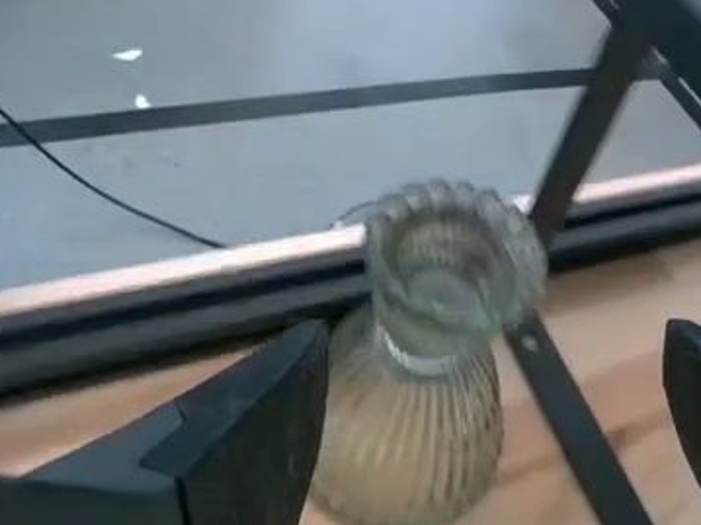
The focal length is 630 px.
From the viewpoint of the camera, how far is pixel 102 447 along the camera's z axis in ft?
0.23

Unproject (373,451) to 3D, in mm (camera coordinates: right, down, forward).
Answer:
(7, 51, 172)

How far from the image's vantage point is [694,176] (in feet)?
0.82

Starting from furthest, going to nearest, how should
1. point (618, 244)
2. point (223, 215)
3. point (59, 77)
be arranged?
point (59, 77), point (223, 215), point (618, 244)

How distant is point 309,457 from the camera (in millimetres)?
96

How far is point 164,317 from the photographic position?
199 mm

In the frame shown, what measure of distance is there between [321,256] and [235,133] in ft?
4.24

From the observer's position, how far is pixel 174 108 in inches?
57.88

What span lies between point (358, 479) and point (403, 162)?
1.32 m

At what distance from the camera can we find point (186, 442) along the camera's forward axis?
68mm

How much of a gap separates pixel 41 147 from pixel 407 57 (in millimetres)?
885

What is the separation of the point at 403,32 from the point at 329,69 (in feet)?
0.93

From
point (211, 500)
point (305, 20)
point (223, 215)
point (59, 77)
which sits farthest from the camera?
point (305, 20)

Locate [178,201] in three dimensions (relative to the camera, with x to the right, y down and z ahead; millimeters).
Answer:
(-337, -122, 1324)

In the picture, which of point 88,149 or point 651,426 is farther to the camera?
point 88,149

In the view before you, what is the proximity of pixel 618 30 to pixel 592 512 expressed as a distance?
139 millimetres

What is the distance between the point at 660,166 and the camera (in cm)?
154.9

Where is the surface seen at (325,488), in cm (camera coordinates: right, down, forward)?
(-0.6, 6.3, 18.1)

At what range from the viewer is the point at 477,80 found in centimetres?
165.7

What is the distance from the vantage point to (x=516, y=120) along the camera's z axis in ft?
5.21

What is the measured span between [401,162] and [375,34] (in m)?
0.48

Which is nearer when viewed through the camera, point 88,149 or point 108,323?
point 108,323

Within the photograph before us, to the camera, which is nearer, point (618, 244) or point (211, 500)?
point (211, 500)
